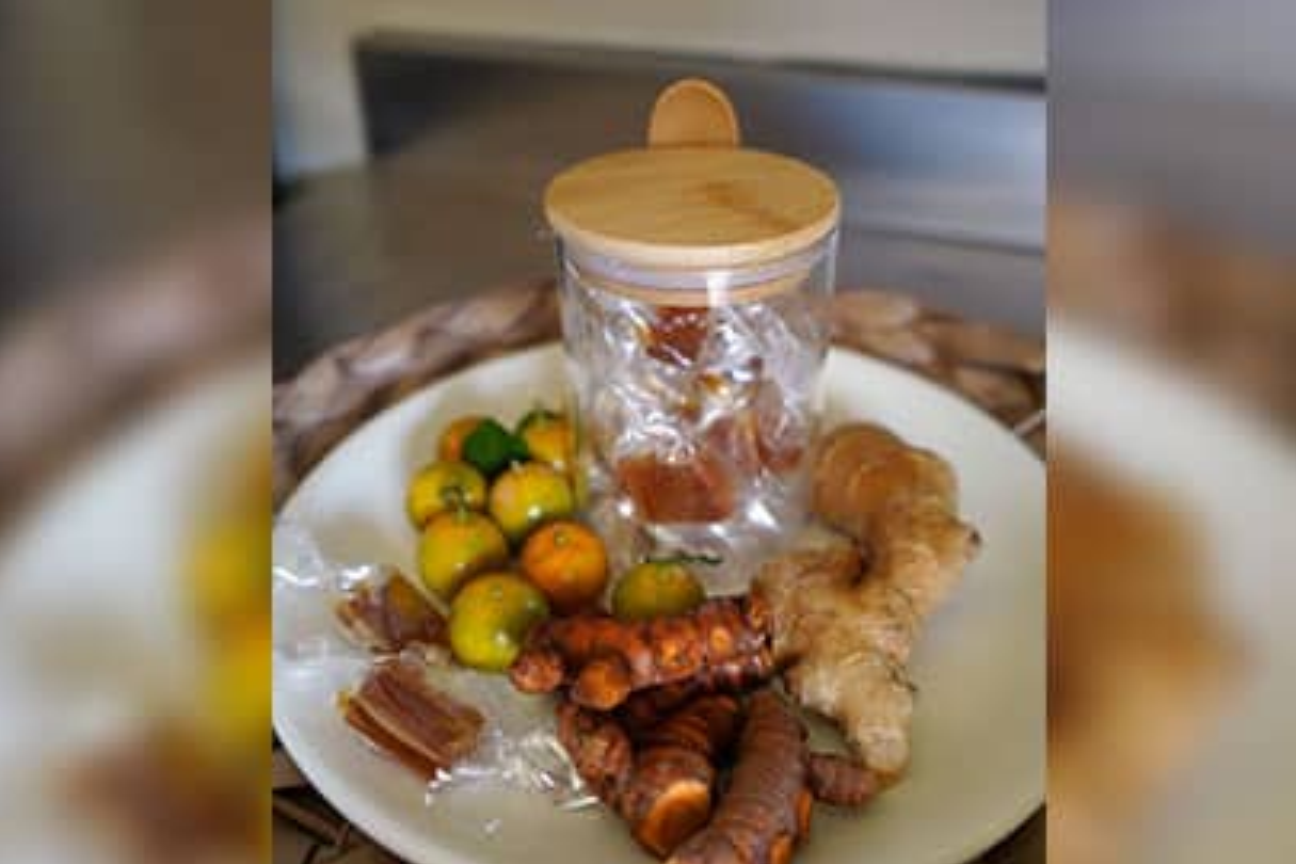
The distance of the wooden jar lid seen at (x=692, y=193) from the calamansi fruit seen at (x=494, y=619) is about 6.2 inches.
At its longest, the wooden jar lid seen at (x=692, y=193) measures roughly 3.8 inches.
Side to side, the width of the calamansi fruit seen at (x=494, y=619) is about 1.4 inches.
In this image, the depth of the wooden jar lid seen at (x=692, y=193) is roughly 29.2 inches.
